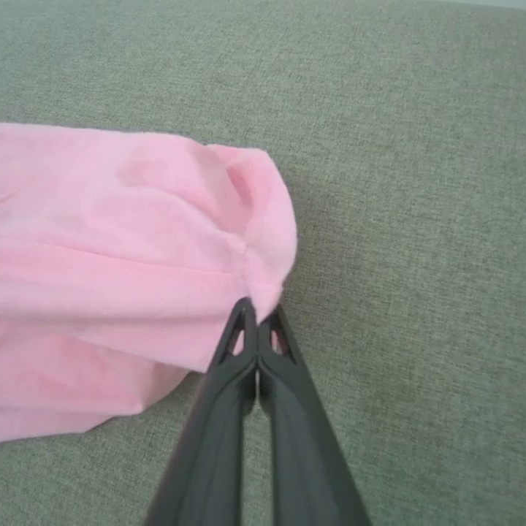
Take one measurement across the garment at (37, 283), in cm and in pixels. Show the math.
Real span ≈ 15.5 cm
Edge pixels: (19, 124), (54, 434)
Span in the image = √((54 - 19)² + (434 - 124)²) = 312 px
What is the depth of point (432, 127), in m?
0.20
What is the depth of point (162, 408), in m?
0.16
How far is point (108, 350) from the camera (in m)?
0.15
